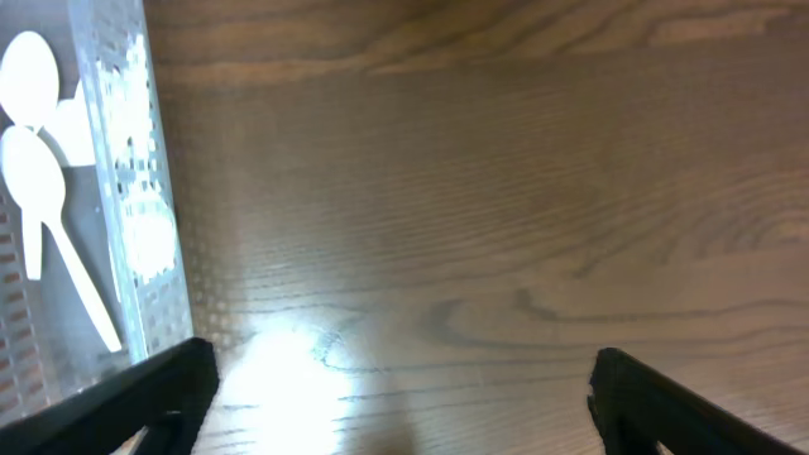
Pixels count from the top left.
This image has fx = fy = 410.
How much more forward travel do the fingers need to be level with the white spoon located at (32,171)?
Looks like 19.4 centimeters.

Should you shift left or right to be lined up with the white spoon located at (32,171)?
Left!

